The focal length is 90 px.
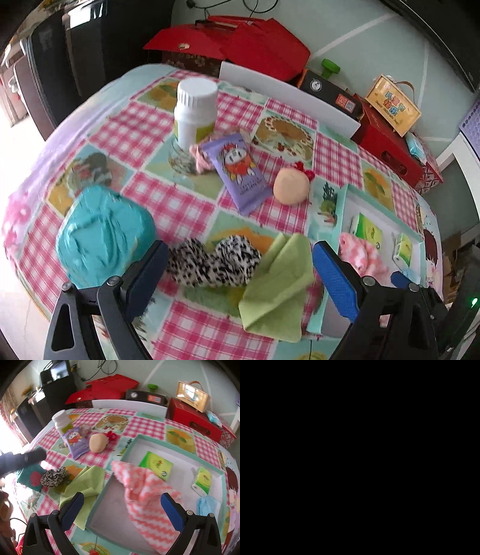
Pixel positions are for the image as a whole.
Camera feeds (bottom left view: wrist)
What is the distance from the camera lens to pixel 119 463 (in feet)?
0.513

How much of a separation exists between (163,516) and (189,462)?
15.8cm

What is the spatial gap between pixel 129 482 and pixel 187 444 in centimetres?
24.0

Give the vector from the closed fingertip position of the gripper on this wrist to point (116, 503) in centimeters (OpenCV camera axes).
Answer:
(-1.0, 3.3, 3.2)

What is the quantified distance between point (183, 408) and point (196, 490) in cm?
40.0

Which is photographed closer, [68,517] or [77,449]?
[68,517]

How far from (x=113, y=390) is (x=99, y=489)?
17.59 inches

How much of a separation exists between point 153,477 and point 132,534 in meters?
0.108

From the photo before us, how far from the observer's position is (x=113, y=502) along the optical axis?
162 mm

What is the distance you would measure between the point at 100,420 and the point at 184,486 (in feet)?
1.149

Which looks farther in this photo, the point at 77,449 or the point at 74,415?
the point at 74,415

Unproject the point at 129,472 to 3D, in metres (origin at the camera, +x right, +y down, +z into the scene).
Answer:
(0.013, 0.011, 0.146)

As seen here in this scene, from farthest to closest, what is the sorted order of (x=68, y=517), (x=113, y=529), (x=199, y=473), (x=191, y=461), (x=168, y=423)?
(x=168, y=423)
(x=191, y=461)
(x=199, y=473)
(x=113, y=529)
(x=68, y=517)

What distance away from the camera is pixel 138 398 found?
336mm

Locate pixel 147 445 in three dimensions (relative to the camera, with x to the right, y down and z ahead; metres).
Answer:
(0.067, -0.052, 0.231)

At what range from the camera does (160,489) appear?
5.42 inches

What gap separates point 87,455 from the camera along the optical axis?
23.1cm

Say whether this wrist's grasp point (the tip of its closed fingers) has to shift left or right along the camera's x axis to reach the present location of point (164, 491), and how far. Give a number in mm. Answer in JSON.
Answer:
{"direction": "right", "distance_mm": 69}

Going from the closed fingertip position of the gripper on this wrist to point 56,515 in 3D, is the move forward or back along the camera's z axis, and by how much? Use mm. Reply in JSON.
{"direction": "back", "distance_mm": 73}

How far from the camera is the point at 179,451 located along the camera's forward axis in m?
0.195

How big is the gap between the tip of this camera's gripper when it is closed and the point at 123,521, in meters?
0.065

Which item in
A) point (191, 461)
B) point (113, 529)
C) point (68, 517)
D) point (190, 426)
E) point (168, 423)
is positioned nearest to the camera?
point (68, 517)

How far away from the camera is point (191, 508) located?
138mm

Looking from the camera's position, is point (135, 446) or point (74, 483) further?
point (135, 446)

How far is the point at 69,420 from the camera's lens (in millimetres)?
242

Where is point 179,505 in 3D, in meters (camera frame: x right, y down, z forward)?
(0.060, 0.041, 0.076)

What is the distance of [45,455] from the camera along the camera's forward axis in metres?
0.098
